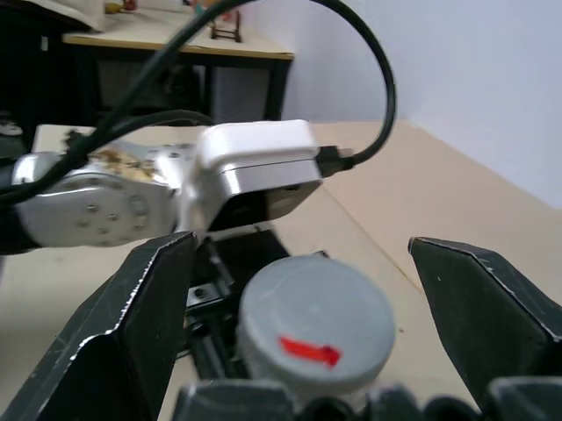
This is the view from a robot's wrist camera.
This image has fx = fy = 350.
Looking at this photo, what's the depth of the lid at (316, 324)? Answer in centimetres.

10.4 centimeters.

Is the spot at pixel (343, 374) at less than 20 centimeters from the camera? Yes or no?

Yes.

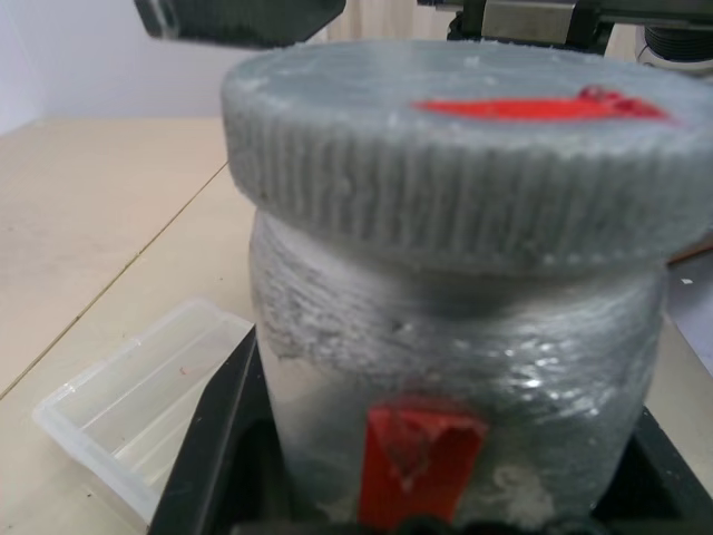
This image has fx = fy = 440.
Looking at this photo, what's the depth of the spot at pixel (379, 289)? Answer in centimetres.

5.3 centimeters.

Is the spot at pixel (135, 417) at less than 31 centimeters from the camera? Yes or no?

Yes.

